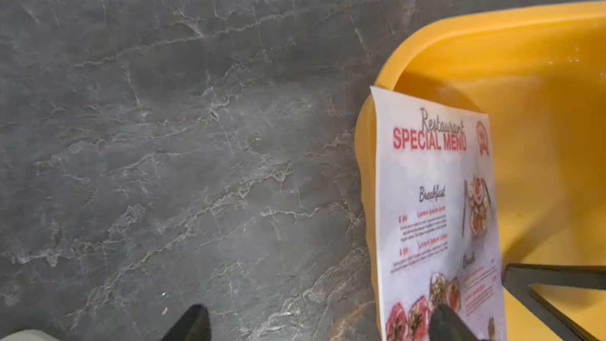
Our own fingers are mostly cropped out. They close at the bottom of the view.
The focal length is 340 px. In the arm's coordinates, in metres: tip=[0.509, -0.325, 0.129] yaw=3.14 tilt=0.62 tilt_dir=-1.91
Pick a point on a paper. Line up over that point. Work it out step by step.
Paper: pixel (439, 258)
Going straight down, the gripper lands at: (273, 244)
Error right in the picture: about 0.069 m
Error up in the picture: about 0.003 m
Picture right, in the arm's axes = (cos(yaw), sin(yaw)) = (cos(3.14), sin(3.14)) = (-1.000, 0.002)
Picture up, in the arm's axes = (-sin(yaw), cos(yaw)) = (-0.002, -1.000)
Move = error right * picture right + error up * picture up = 0.069 * (-1.000, 0.002) + 0.003 * (-0.002, -1.000) = (-0.069, -0.003) m
Target = tip + move = (0.509, -0.325) + (-0.069, -0.003) = (0.440, -0.328) m
Distance to move = sqrt((-0.069)^2 + (-0.003)^2) = 0.069 m
Lined up to begin with (within 0.02 m)? 0.069 >= 0.02, so no
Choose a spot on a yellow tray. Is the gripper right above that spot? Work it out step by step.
Yellow tray: pixel (599, 83)
Going straight down, the gripper lands at: (273, 244)
Error right in the picture: about 0.237 m
Error up in the picture: about 0.099 m
Picture right, in the arm's axes = (cos(yaw), sin(yaw)) = (cos(3.14), sin(3.14)) = (-1.000, 0.002)
Picture up, in the arm's axes = (-sin(yaw), cos(yaw)) = (-0.002, -1.000)
Move = error right * picture right + error up * picture up = 0.237 * (-1.000, 0.002) + 0.099 * (-0.002, -1.000) = (-0.237, -0.099) m
Target = tip + move = (0.509, -0.325) + (-0.237, -0.099) = (0.272, -0.424) m
Distance to move = sqrt((-0.237)^2 + (-0.099)^2) = 0.257 m
Lined up (within 0.02 m)? 0.257 >= 0.02, so no
